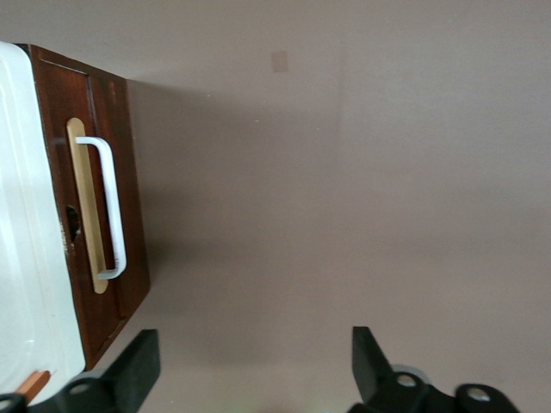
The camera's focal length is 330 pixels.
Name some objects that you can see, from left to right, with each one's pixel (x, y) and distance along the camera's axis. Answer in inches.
white plastic tray: [39, 330], 12.1 in
brown wooden cabinet: [66, 89], 13.9 in

